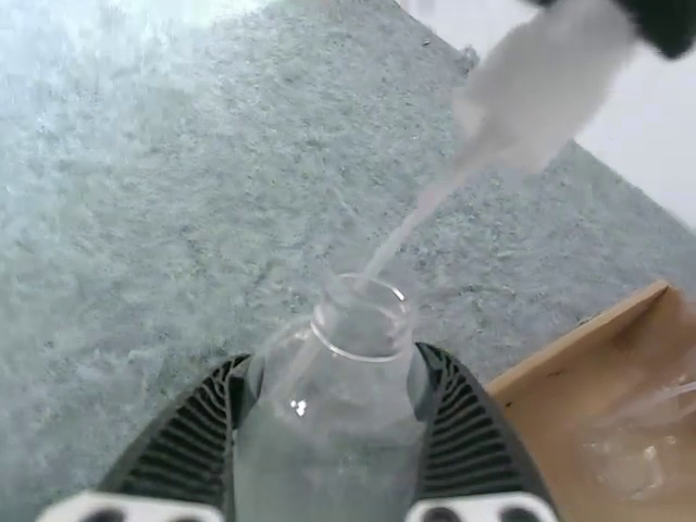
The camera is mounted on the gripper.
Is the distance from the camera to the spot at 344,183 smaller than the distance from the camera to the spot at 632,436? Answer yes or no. No.
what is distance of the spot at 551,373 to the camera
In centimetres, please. It's about 25.6 cm away.
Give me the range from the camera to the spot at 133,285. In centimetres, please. The spot at 133,285 sits about 24.5 cm away.
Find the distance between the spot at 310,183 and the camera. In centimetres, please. It's 32.6 cm away.
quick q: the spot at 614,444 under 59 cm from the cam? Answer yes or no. Yes.
